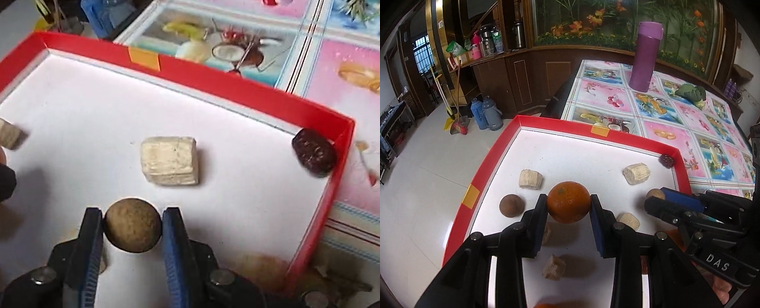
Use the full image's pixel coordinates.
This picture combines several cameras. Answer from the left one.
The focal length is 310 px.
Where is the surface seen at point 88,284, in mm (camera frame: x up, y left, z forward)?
(-35, 26, 76)

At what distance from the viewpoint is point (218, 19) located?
25.4cm

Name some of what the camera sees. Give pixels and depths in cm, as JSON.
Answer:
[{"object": "small round brown fruit", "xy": [133, 225], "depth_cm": 11.3}, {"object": "dark red date", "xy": [313, 151], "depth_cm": 15.0}]

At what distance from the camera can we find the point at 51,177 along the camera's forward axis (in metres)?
0.181

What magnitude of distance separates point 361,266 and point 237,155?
0.088 m

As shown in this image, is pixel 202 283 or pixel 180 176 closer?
pixel 202 283

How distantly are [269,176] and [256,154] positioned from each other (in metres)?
0.015

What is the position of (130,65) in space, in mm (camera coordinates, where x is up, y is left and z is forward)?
(62, 40, 211)

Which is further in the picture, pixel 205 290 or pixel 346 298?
pixel 346 298

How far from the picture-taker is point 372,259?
0.418 ft

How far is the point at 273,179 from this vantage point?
0.159 m

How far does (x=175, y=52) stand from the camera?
0.239 m

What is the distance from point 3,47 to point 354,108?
8.988 ft

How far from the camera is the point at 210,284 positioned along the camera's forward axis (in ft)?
0.254

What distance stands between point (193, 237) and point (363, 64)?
16.8 cm

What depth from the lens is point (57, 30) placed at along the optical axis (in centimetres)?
180.4

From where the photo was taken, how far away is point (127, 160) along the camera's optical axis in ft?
0.588

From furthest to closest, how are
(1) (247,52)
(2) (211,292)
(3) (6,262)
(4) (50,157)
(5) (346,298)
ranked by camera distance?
1. (1) (247,52)
2. (4) (50,157)
3. (3) (6,262)
4. (5) (346,298)
5. (2) (211,292)
